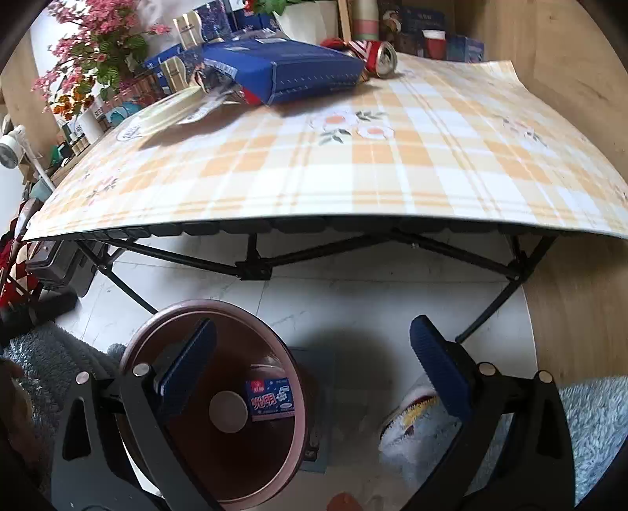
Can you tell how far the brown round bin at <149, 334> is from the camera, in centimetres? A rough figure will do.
25
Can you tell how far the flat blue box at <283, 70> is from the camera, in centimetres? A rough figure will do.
15
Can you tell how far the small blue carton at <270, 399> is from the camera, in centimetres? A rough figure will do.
34
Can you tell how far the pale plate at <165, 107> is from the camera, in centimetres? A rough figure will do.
17
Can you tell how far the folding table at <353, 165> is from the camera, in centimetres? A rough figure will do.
13
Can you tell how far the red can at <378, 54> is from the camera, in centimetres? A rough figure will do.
22
